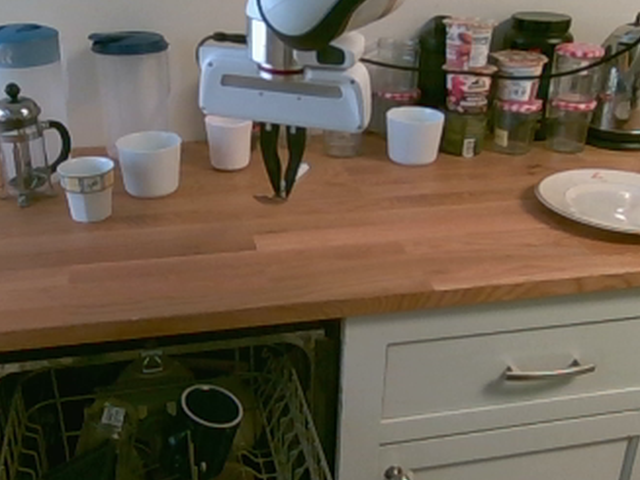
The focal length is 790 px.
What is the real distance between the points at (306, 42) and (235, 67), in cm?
19.1
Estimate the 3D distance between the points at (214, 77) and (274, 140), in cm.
10.3
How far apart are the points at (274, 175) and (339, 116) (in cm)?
12.0
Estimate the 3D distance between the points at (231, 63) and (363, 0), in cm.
24.7
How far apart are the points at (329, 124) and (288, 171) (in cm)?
8.7
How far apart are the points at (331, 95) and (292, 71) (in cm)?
5.2
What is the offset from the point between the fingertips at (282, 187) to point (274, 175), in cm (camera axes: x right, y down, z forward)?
-1.0, -1.3, -1.9
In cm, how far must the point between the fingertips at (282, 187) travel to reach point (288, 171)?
3.3
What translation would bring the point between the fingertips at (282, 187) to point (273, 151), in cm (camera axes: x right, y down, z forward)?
-1.2, -4.1, -3.4
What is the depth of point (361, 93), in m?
0.87
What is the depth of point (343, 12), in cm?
70.0
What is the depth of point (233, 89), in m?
0.92
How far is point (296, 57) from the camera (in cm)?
85.3
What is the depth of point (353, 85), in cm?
86.6
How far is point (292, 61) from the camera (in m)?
0.86
